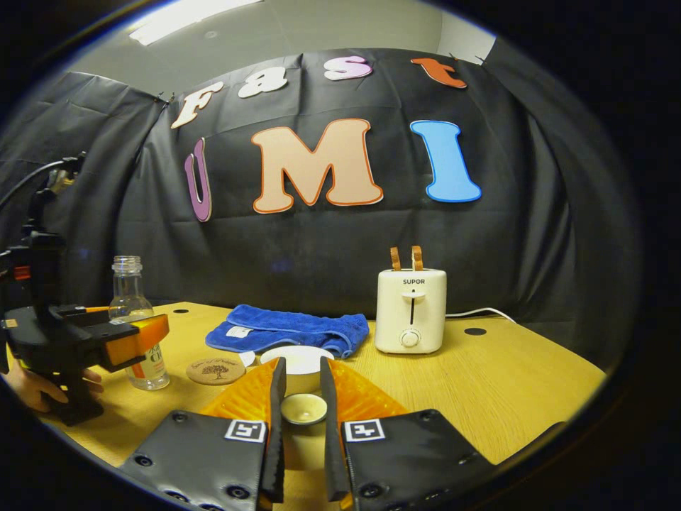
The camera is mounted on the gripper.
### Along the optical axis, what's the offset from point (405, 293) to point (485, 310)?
Point (485, 310) is 18.1cm farther back.

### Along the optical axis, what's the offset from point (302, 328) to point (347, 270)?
Point (347, 270) is 18.5cm farther back.

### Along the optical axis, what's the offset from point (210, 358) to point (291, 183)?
Point (291, 183) is 30.2cm farther back.

